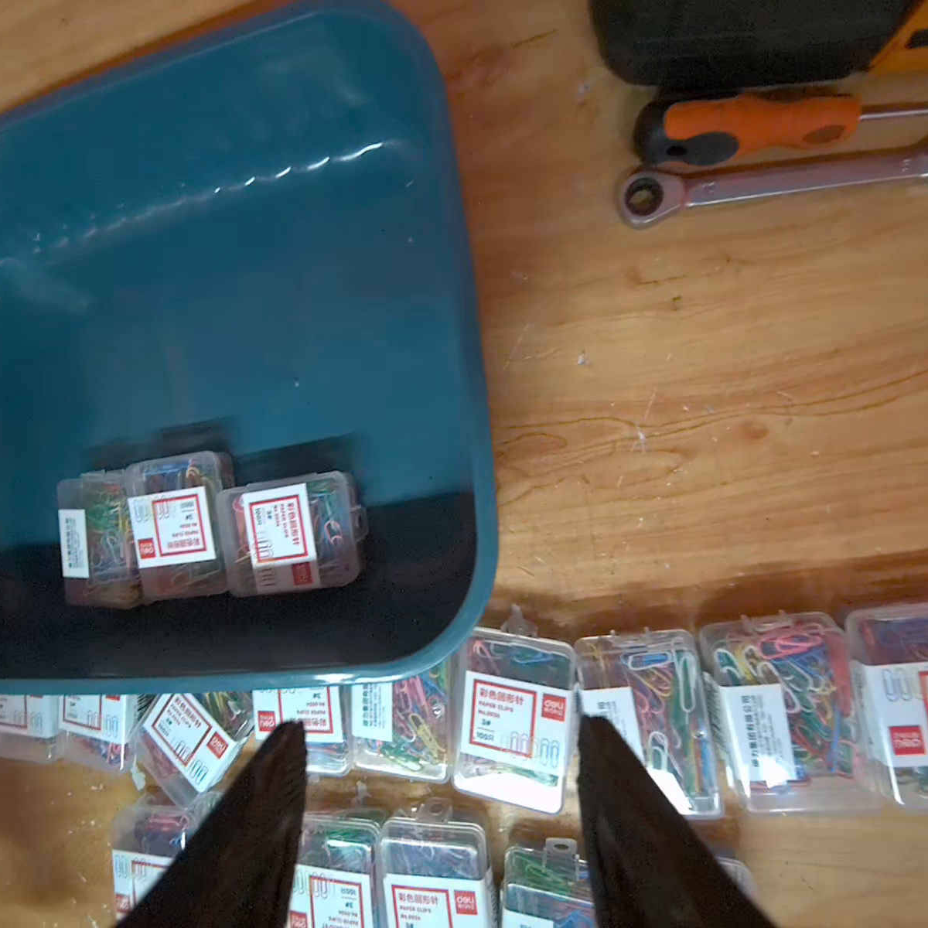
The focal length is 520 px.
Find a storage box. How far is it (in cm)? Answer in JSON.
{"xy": [118, 282], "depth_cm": 30.8}
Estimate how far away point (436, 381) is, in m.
0.261
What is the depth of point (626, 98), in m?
0.240
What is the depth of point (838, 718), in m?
0.202
